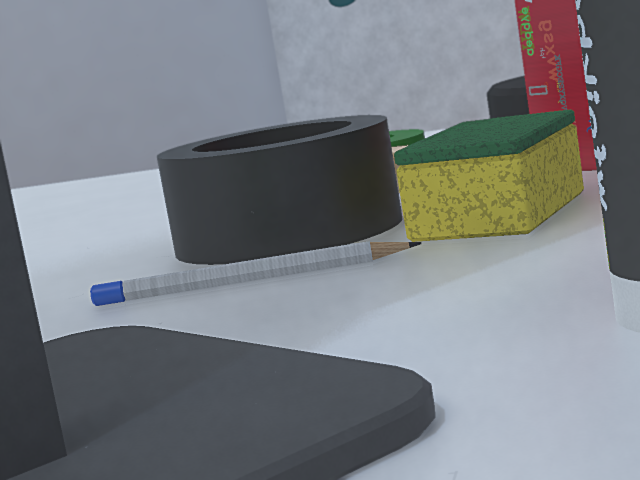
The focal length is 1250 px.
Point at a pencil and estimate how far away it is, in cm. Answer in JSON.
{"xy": [244, 271], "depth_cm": 50.2}
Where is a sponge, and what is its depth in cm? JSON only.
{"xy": [489, 176], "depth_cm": 50.7}
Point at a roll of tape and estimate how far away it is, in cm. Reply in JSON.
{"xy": [280, 189], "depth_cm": 53.8}
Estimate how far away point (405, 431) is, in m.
0.289
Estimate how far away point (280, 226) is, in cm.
54.1
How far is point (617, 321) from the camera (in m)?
0.363
